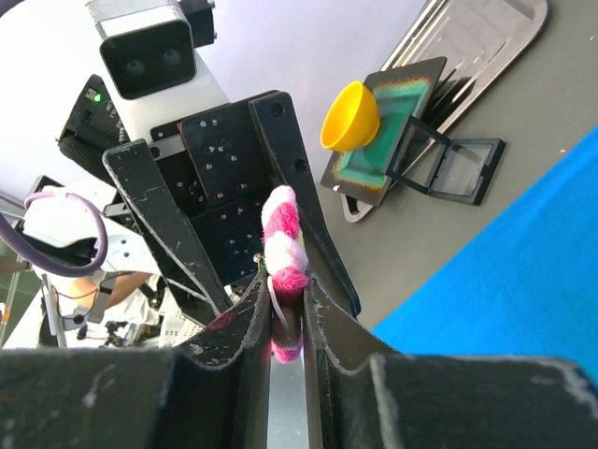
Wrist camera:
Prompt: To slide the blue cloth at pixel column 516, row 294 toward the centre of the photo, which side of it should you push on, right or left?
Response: right

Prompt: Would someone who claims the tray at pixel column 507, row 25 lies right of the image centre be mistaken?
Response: no

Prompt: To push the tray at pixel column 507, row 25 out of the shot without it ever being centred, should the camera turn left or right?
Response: left

